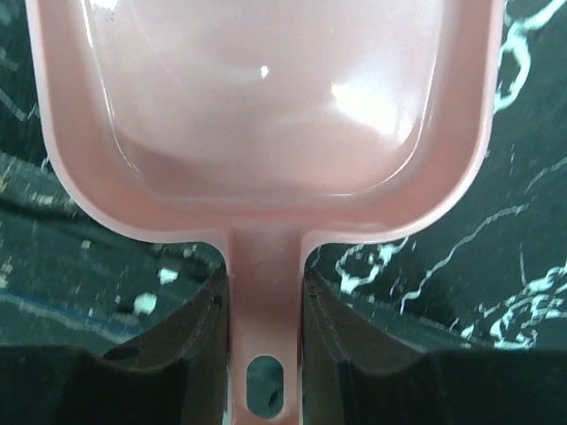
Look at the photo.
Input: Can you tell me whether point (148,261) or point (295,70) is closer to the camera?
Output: Point (295,70).
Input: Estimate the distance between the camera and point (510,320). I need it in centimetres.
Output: 24.1 cm.
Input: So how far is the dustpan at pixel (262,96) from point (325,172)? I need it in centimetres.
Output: 3.7 cm.
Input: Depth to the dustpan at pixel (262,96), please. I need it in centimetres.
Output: 15.2 cm.
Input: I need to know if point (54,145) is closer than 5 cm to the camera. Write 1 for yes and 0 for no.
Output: 0
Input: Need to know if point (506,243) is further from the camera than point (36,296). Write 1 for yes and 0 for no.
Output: 0
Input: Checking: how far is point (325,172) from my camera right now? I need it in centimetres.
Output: 15.7 cm.
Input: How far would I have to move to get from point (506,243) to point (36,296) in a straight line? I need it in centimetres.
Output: 27.0 cm.
